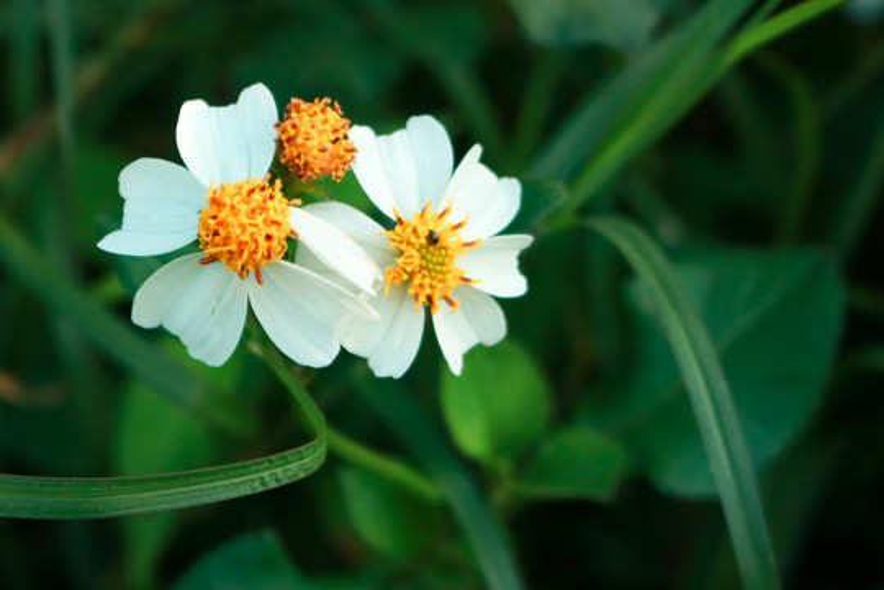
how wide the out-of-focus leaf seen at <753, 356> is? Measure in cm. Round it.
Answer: 3 cm
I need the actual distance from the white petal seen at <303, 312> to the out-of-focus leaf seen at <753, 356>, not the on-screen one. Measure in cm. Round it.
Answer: 7 cm
